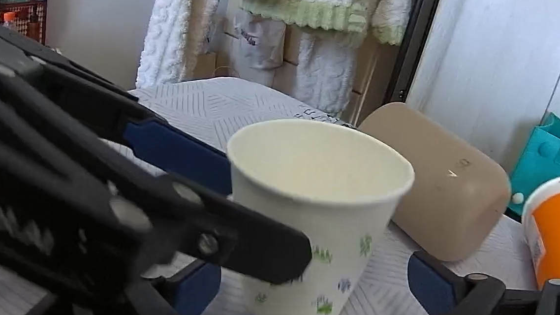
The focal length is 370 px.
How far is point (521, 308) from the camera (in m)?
0.07
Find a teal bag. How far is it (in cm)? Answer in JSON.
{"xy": [558, 149], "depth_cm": 59.1}
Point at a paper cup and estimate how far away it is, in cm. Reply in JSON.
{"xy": [328, 180], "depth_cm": 14.6}
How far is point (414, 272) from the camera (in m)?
0.12
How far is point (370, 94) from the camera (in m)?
1.15
